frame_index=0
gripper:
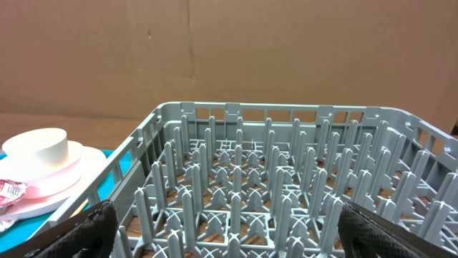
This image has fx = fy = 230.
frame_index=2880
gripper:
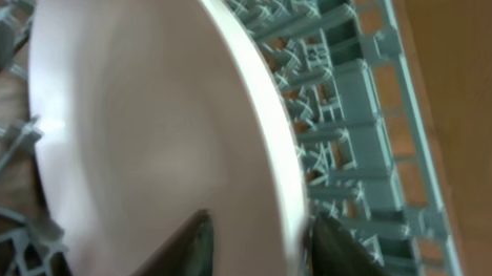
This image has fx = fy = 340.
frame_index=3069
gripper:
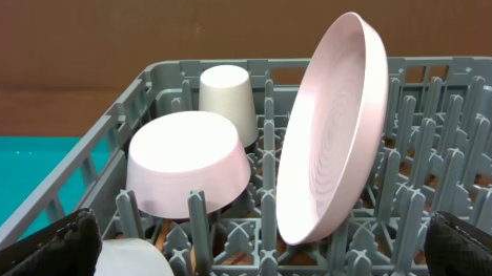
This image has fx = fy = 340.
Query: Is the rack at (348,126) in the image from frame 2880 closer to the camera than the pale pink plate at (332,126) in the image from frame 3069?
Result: Nope.
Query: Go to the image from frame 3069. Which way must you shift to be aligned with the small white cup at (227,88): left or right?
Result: Left.
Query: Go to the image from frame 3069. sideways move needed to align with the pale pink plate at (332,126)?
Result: 0.061 meters right.
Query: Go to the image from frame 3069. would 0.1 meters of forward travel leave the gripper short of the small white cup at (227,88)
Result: Yep.
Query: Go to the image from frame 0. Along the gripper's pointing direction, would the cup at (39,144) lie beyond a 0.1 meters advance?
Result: Yep.
